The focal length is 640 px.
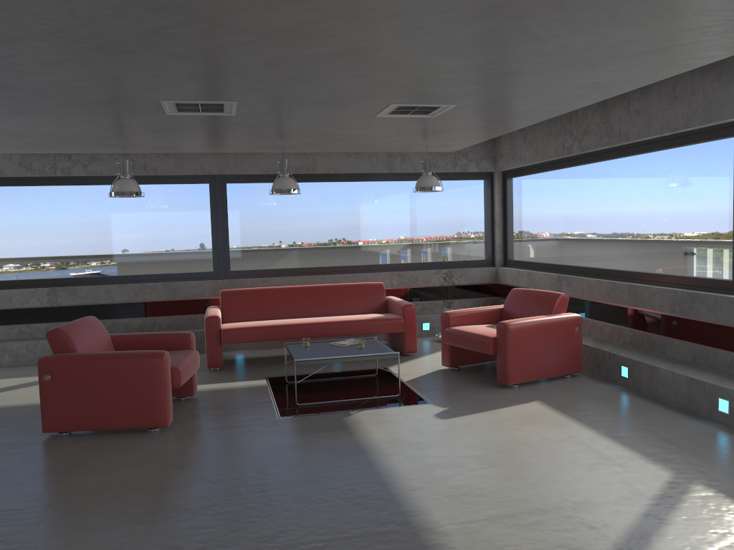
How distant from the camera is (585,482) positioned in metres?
4.01

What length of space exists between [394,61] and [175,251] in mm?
6032

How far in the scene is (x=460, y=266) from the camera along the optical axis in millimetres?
9962

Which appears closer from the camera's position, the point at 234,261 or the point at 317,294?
the point at 317,294

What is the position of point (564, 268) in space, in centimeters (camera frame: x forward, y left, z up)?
(828, -257, 9)

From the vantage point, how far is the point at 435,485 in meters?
4.03

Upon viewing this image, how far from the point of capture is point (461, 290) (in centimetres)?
989

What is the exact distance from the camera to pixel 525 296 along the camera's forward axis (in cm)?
720

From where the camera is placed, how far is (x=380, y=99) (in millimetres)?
4977

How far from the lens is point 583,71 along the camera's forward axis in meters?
4.23

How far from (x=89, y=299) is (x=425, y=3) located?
7.26 metres

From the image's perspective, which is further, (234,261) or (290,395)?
(234,261)

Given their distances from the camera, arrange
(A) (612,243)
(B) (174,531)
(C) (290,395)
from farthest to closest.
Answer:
(A) (612,243) > (C) (290,395) > (B) (174,531)

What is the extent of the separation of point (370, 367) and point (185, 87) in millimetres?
4160

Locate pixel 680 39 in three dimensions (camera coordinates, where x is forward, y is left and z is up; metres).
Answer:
(3.54, -1.75, 1.32)

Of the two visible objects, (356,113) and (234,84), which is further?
(356,113)

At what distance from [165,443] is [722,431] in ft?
14.2

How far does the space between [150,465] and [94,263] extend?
5.04 m

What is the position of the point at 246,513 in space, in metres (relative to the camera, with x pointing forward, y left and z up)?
(3.71, 0.70, -1.39)

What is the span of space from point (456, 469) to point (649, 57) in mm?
2914

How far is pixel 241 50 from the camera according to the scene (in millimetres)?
3502

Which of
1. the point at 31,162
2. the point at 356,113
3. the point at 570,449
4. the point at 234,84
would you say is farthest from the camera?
the point at 31,162

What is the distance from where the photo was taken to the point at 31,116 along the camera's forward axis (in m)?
5.22
